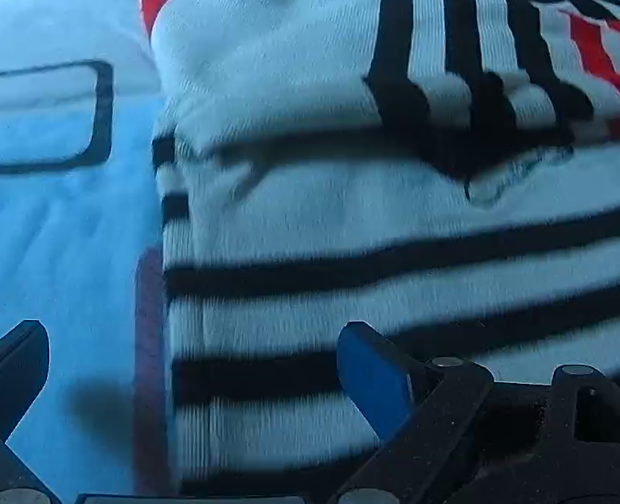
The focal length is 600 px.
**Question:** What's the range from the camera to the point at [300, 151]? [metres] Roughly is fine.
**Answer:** 0.22 metres.

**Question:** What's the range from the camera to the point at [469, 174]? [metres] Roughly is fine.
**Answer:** 0.22 metres.

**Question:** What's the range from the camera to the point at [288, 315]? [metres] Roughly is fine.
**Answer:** 0.18 metres.

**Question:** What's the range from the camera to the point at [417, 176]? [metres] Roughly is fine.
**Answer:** 0.22 metres.

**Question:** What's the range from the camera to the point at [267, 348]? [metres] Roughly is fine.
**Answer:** 0.17 metres.

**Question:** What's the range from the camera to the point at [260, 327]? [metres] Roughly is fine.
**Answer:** 0.17 metres.

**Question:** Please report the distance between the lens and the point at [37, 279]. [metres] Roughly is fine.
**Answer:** 0.19 metres.

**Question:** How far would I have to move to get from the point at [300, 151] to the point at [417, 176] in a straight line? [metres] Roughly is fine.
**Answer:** 0.05 metres.

